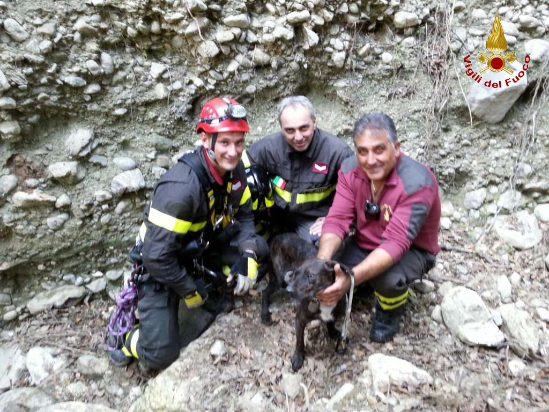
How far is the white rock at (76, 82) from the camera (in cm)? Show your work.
Endpoints: (63, 79), (86, 83)
Physical size ≈ 23.9 cm
Apparent size = √((86 − 63)² + (83 − 79)²) = 23 px
Focal length ≈ 370 px
Depth = focal length × physical size / apparent size = 370 × 23.9 / 23 = 384.5 cm
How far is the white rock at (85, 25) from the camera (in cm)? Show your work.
Endpoints: (77, 19), (95, 34)
Physical size ≈ 22.8 cm
Apparent size = √((95 − 77)² + (34 − 19)²) = 23 px
Depth = focal length × physical size / apparent size = 370 × 22.8 / 23 = 366.8 cm
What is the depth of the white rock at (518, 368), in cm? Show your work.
Endpoints: (509, 370), (523, 362)
Physical size ≈ 12.3 cm
Apparent size = √((523 − 509)² + (370 − 362)²) = 16 px
Depth = focal length × physical size / apparent size = 370 × 12.3 / 16 = 284.4 cm
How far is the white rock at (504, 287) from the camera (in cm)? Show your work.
Endpoints: (499, 275), (508, 299)
Physical size ≈ 23.8 cm
Apparent size = √((508 − 499)² + (299 − 275)²) = 26 px
Depth = focal length × physical size / apparent size = 370 × 23.8 / 26 = 338.7 cm
